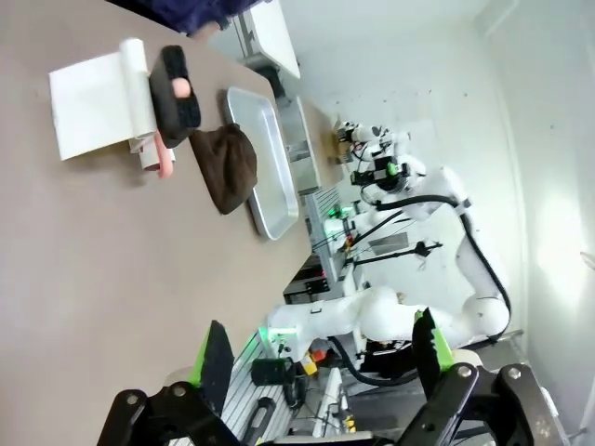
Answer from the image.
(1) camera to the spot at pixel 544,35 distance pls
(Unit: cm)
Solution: 179.4 cm.
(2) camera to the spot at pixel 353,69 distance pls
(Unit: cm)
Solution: 364.1 cm.
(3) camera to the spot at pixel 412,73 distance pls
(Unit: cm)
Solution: 343.3 cm.
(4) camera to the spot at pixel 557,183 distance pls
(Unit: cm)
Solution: 232.2 cm.
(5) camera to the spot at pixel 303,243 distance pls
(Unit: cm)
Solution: 107.3 cm.
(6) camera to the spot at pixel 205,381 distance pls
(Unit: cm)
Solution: 10.5 cm.
